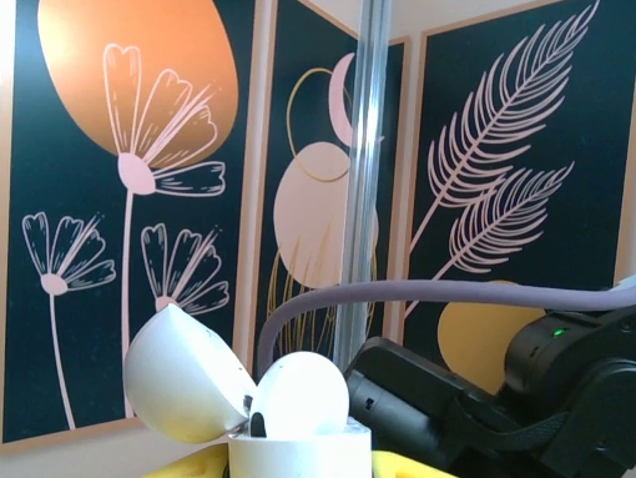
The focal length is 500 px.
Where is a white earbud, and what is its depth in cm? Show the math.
Position in the image: (301, 399)
Opposite edges: (253, 396), (348, 396)
Span in the image = 348 - 253 = 95 px
Actual span ≈ 1.7 cm
Distance from the camera = focal length × actual span / span in the image = 500 × 1.7 / 95 = 8.9 cm
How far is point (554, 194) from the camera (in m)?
0.705
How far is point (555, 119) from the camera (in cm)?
70.1
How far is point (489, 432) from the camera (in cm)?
22.1
